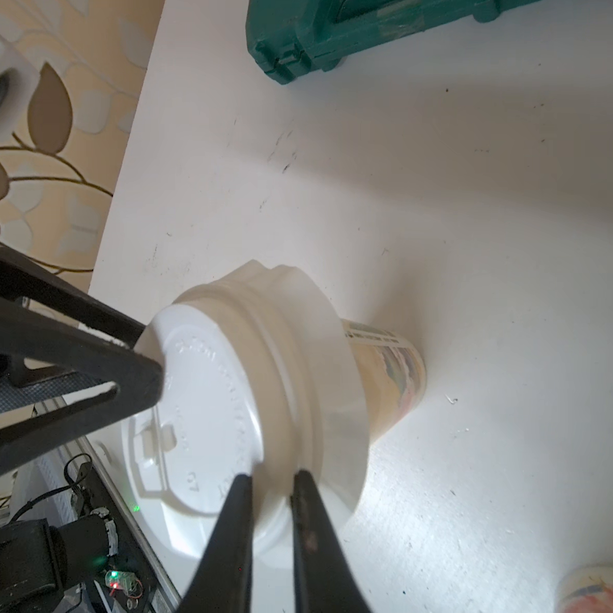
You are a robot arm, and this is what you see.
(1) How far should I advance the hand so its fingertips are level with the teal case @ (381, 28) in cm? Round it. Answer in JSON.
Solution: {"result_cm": 25}
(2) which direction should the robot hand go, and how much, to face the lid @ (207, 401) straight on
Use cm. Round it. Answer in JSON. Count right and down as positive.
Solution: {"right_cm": -2, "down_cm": -1}
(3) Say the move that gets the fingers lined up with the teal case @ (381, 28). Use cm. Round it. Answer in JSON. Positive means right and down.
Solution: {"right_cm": 8, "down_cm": -14}
